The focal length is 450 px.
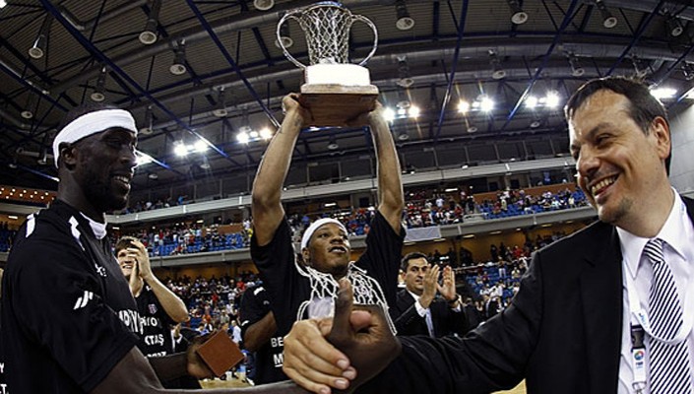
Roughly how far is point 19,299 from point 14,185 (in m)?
30.8

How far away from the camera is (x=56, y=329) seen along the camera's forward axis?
1.26 meters

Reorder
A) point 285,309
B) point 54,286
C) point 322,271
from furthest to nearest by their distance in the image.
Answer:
1. point 322,271
2. point 285,309
3. point 54,286

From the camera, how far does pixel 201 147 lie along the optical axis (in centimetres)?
2178

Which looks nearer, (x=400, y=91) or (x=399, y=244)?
(x=399, y=244)

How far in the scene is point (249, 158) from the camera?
87.1ft

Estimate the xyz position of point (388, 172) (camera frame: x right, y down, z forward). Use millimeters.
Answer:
(235, -137, 2570)

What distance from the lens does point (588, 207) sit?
22.5m

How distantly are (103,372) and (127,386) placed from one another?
75mm

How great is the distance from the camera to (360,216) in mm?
25094

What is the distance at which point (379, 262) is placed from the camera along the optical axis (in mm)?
2609

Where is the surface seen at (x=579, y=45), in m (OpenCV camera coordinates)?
(8.19, -5.33, 15.96)

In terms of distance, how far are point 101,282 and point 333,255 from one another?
4.93 feet

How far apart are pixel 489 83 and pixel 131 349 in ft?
72.8

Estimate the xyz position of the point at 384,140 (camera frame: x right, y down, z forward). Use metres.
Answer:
(0.21, -0.32, 2.54)

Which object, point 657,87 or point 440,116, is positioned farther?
point 440,116

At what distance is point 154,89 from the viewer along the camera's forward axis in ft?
56.9

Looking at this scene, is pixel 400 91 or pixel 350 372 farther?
pixel 400 91

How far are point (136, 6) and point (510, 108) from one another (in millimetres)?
17791

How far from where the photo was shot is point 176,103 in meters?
18.8

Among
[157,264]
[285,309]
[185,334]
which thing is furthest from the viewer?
[157,264]

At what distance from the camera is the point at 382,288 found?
8.50 ft

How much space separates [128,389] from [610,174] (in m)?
1.53
